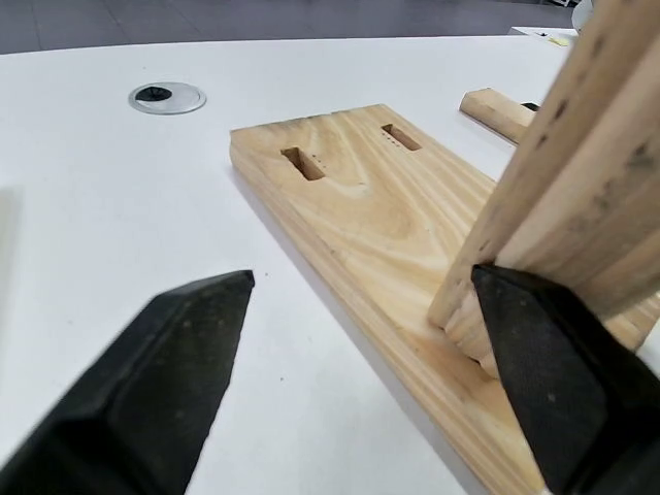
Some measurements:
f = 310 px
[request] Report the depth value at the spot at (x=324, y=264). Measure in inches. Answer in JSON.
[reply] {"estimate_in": 6.6}
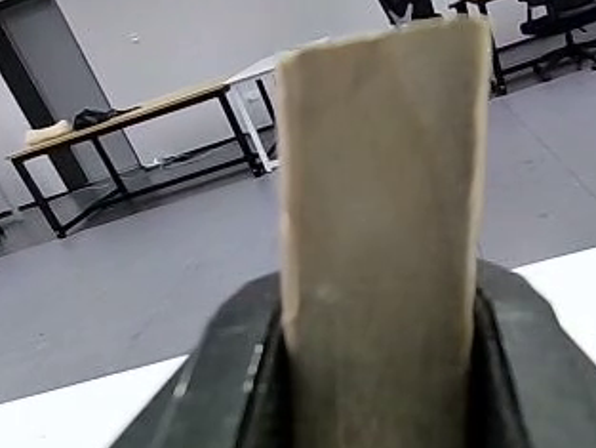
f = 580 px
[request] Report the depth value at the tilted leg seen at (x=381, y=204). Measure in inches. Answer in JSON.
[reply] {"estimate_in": 2.7}
